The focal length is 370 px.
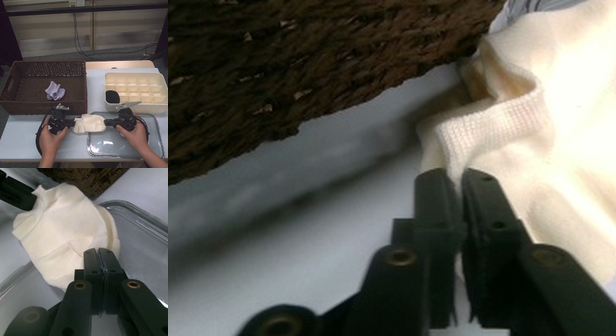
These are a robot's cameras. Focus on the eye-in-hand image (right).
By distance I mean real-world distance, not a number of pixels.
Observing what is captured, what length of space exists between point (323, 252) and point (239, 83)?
0.175 ft

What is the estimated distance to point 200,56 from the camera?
7.8 cm

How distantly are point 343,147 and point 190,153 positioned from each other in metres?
0.044

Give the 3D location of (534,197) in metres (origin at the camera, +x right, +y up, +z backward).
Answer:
(0.040, -0.008, -0.100)

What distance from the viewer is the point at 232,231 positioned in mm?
110

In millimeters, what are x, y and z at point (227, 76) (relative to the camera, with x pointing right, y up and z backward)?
(-37, 21, -86)

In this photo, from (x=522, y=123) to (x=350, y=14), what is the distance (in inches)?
2.04

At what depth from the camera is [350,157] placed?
123mm

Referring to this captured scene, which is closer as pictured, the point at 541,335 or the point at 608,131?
the point at 541,335

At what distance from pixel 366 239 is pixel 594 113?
83 mm

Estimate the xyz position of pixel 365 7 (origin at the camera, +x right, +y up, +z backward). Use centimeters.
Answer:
(-0.6, 3.9, -8.9)

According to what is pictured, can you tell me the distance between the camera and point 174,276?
103 mm

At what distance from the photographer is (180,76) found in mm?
79

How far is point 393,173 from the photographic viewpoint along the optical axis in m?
0.124

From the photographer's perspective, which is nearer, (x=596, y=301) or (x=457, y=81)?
(x=596, y=301)

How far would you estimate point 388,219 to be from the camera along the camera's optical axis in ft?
0.388

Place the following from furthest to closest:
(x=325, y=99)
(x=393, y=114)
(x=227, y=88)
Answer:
1. (x=393, y=114)
2. (x=325, y=99)
3. (x=227, y=88)

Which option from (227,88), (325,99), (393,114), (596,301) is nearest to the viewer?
(596,301)

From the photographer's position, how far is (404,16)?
10.1 centimetres

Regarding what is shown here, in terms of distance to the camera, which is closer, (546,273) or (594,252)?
(546,273)

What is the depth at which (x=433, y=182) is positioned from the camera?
0.087m

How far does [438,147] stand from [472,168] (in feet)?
0.034

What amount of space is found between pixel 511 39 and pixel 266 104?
7.4 centimetres
